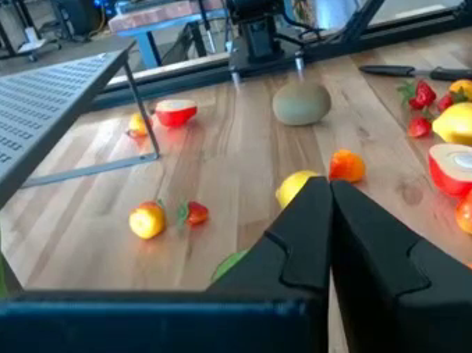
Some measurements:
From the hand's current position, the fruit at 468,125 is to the right.
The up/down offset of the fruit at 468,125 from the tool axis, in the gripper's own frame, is 82 millimetres down.
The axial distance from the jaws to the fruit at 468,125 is 290 millimetres.
